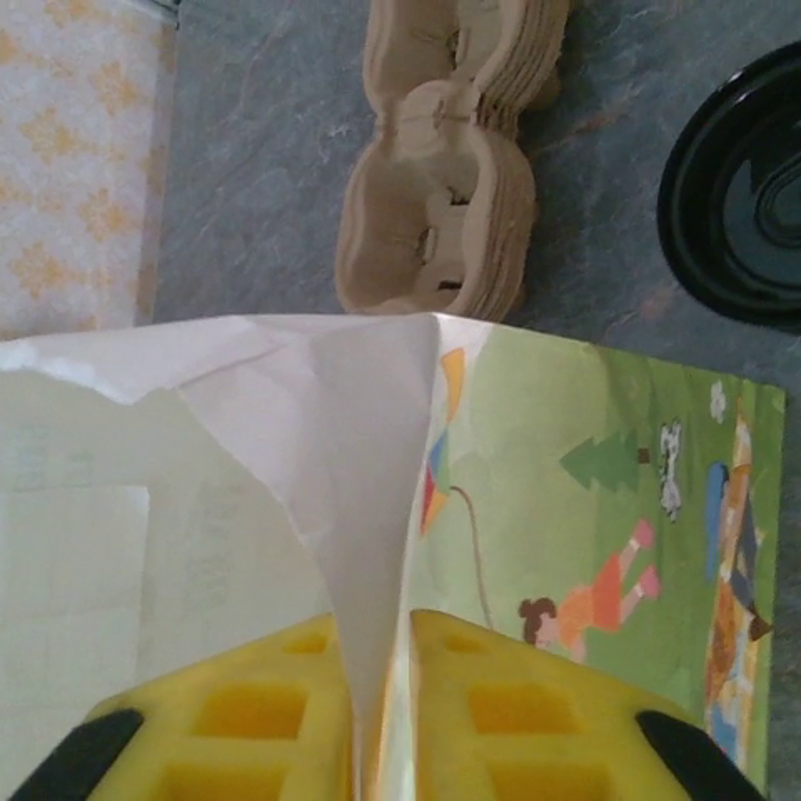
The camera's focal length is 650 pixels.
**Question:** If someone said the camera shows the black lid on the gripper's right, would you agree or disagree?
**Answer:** agree

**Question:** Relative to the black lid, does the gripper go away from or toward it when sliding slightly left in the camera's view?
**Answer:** away from

